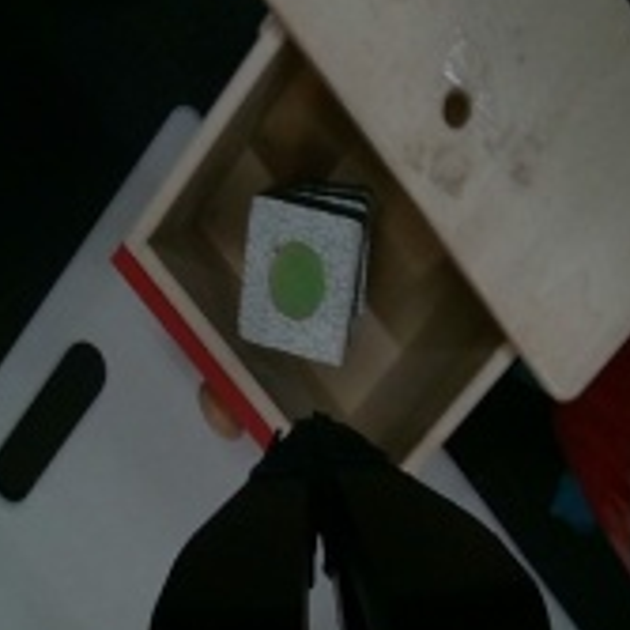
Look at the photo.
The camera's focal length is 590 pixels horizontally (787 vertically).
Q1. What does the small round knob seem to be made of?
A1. Wood

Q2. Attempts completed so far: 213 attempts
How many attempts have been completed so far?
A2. 213 attempts

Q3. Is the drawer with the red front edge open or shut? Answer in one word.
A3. Open

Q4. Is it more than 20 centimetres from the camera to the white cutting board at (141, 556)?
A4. yes

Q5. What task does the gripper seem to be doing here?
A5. It seems to be picking up or putting down a speckled block with a green oval on top.

